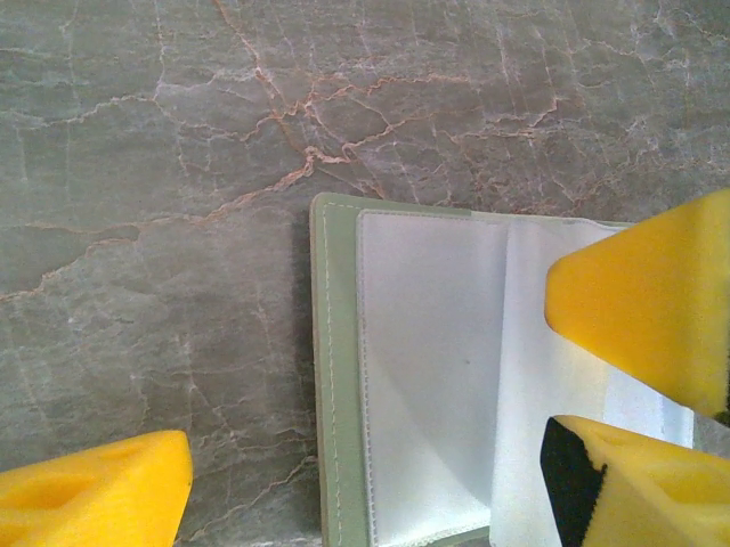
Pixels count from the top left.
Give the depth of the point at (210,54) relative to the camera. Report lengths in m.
Depth: 0.130 meters.
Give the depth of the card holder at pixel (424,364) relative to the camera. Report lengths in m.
Depth: 0.135 meters.
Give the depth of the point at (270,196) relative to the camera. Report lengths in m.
Depth: 0.132 meters.
